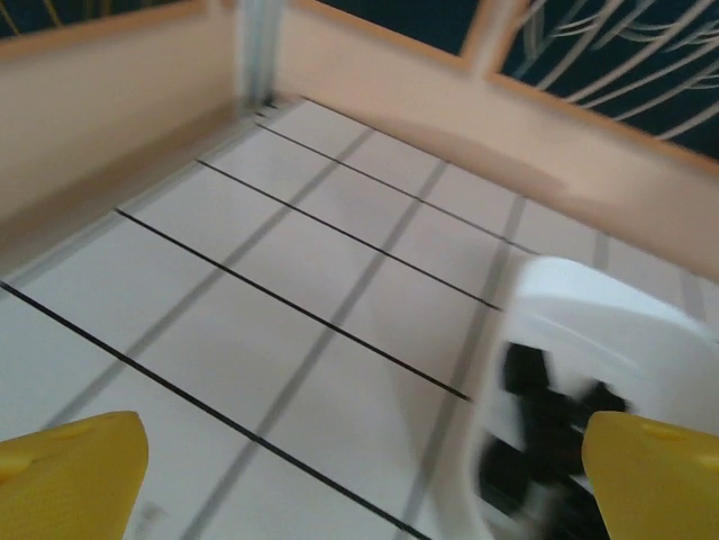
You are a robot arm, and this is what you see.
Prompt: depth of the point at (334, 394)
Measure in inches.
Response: Approx. 11.7 inches.

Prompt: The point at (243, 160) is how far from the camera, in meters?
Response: Approx. 0.453 meters.

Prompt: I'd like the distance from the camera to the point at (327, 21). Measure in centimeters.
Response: Approx. 50.9 centimeters.

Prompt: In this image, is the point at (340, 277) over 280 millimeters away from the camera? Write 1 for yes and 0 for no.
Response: 1

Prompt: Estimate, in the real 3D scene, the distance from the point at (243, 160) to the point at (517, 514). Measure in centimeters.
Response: Approx. 38.4 centimeters.

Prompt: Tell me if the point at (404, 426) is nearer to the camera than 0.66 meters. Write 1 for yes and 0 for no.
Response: 1

